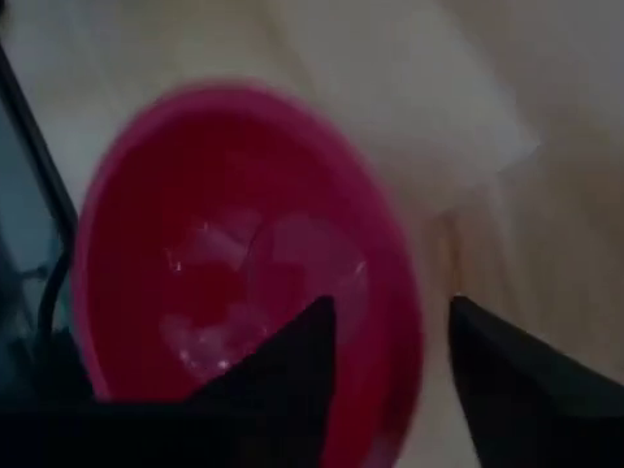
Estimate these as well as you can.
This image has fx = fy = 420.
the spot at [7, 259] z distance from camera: 27.4 cm
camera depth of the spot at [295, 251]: 12.6 cm
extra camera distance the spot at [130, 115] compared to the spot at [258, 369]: 13.7 cm
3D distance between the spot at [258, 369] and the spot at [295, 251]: 6.2 cm
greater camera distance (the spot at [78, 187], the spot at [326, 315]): The spot at [78, 187]
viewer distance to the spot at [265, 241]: 13.0 cm
